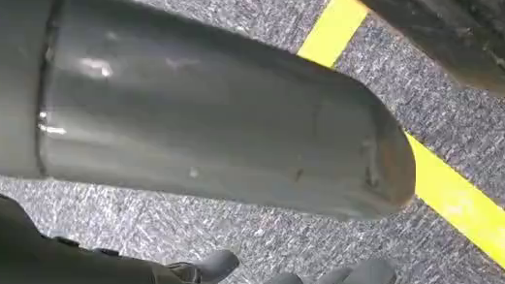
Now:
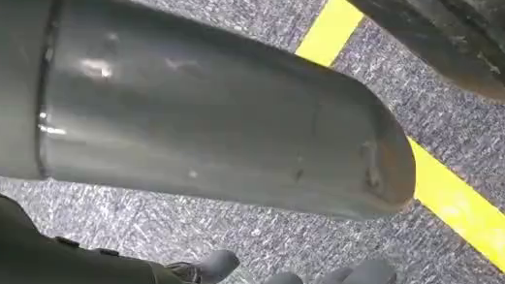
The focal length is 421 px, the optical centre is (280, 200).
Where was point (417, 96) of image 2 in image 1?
[420, 95]
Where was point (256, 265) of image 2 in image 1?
[259, 265]
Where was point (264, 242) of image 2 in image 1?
[267, 243]
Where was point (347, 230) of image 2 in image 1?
[350, 230]
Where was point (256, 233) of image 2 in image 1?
[259, 233]
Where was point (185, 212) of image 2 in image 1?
[188, 213]
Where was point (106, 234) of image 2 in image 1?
[109, 234]
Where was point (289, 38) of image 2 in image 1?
[291, 38]
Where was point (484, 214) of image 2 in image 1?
[488, 213]
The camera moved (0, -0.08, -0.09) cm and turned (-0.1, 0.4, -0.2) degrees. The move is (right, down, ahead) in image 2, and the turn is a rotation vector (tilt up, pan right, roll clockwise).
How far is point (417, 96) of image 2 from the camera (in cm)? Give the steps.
Same point in image 1: (420, 95)
Lens distortion: small
Without the rotation = (420, 95) rotated by (0.1, -0.4, 0.2) degrees = (417, 95)
Disparity in y = 95 − 96 = -1 px, too small to triangulate
Depth ≈ 62.5 cm
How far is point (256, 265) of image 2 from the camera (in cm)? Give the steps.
Same point in image 1: (259, 265)
Lens distortion: small
Without the rotation = (259, 265) rotated by (0.1, -0.4, 0.2) degrees = (256, 264)
Disparity in y = 264 − 265 = -1 px, too small to triangulate
Depth ≈ 80.1 cm
